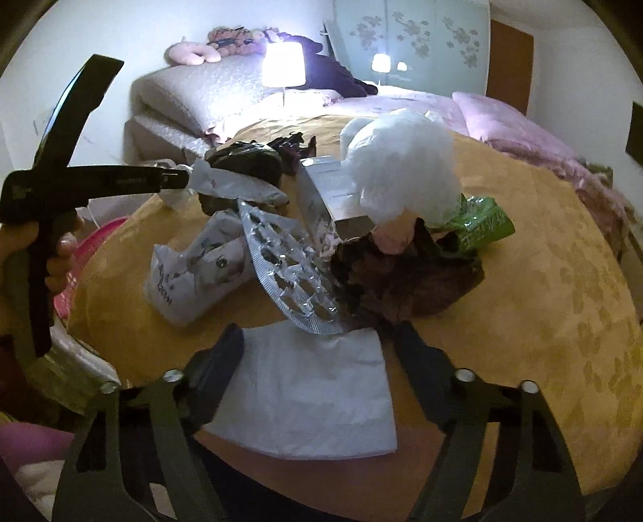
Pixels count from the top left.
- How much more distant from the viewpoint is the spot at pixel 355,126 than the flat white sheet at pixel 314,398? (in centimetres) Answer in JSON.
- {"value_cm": 12.2}
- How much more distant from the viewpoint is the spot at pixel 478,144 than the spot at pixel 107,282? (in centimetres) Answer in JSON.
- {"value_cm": 17.5}
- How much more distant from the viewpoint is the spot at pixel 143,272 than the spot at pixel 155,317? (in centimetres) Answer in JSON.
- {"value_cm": 2.5}
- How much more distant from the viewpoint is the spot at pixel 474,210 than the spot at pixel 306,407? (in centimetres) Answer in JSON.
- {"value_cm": 6.3}
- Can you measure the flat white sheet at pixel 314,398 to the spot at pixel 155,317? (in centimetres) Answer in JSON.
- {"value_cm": 10.9}
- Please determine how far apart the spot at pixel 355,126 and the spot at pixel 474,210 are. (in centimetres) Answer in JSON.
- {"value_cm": 13.9}
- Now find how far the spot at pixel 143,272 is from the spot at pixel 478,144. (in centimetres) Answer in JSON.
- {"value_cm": 48.5}
